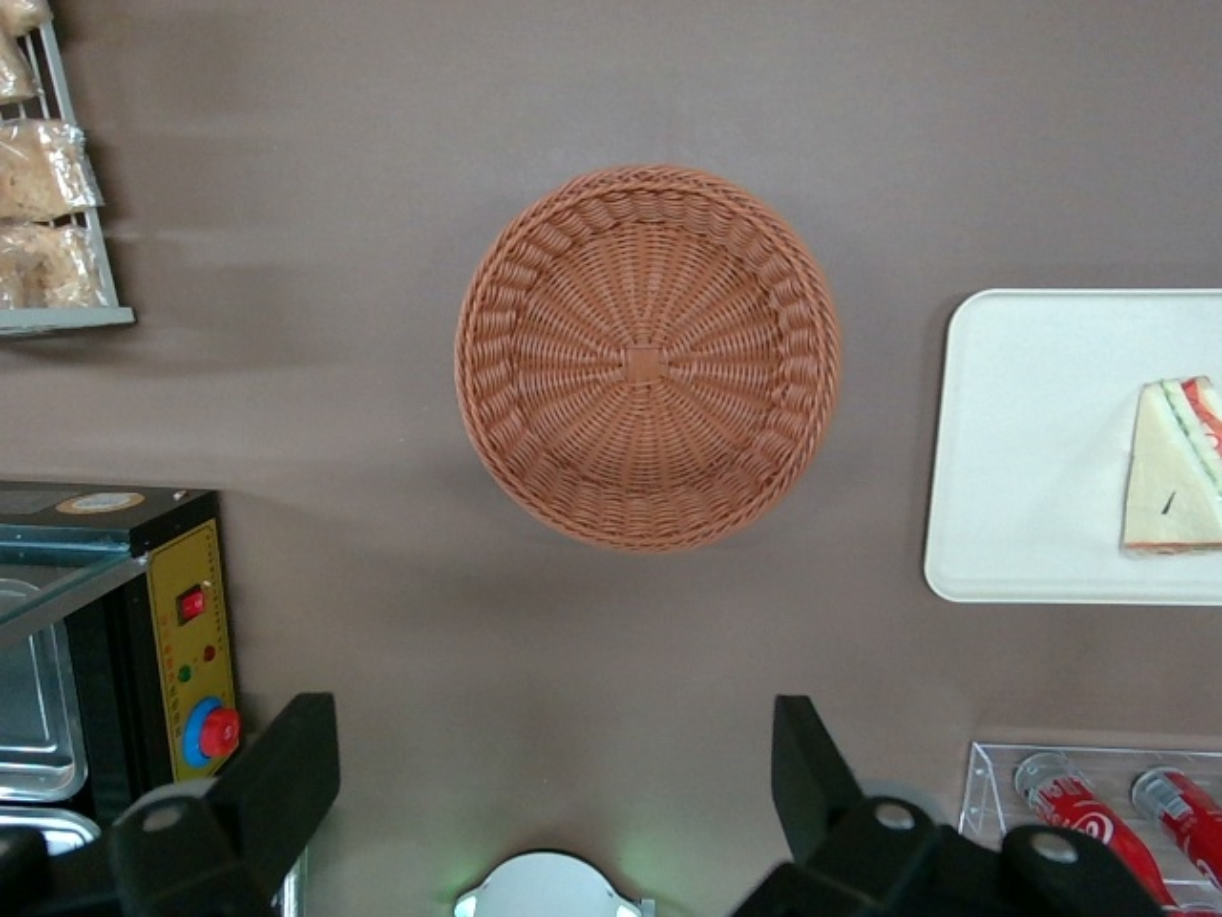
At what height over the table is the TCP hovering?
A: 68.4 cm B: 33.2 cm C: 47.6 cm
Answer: C
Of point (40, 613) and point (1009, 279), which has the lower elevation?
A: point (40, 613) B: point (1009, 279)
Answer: B
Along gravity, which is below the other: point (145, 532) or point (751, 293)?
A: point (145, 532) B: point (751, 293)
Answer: B
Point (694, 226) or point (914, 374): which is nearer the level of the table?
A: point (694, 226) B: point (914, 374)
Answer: B
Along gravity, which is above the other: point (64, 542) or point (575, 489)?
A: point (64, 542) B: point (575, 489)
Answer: A
